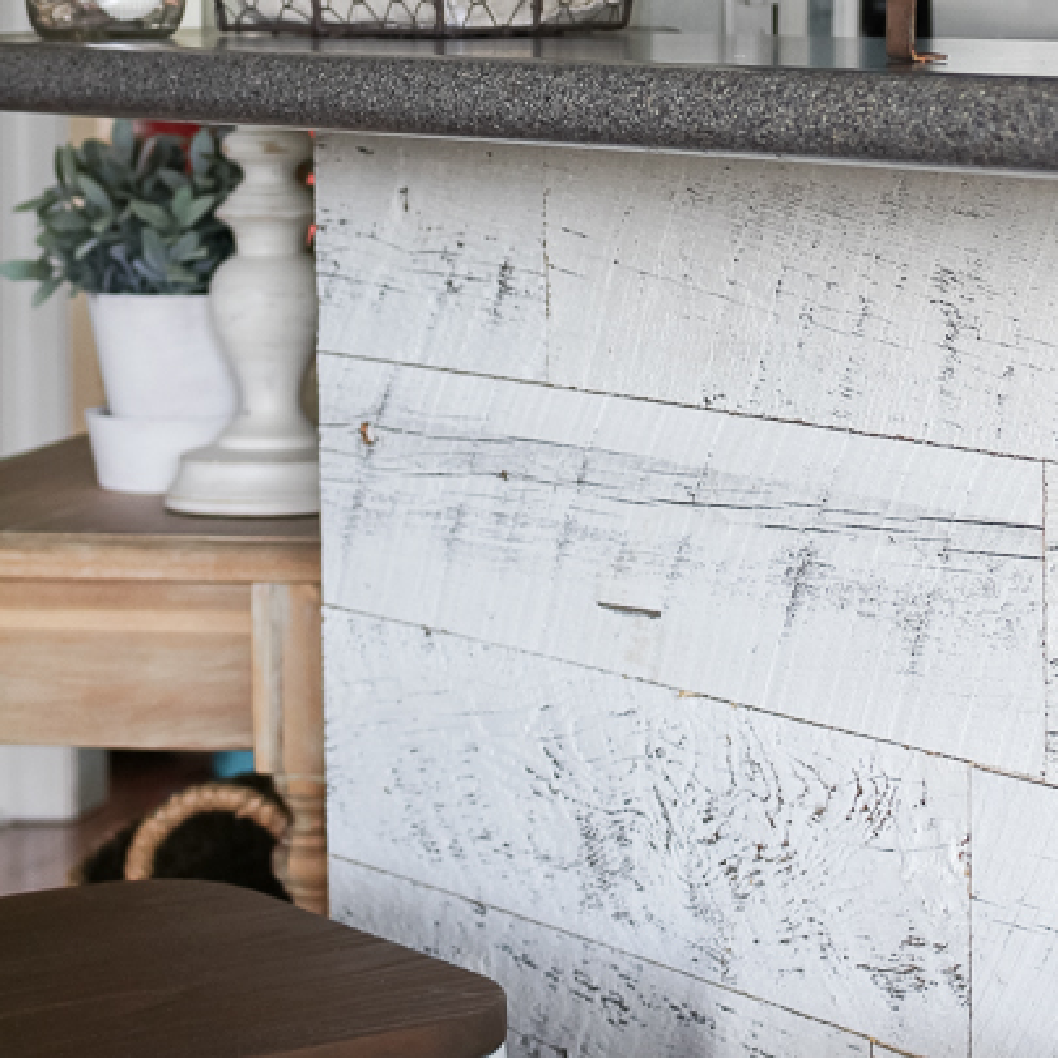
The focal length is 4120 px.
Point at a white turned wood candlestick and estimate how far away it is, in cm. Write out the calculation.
Pixel: (262, 340)
Edge pixels: (252, 513), (275, 131)
Apparent size = sqrt((275 - 252)^2 + (513 - 131)^2) = 383 px
Physical size: about 24.3 cm
Depth = focal length * physical size / apparent size = 4120 * 24.3 / 383 = 261.4 cm
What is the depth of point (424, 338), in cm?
232.9
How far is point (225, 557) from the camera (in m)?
2.504
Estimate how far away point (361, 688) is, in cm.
238.5
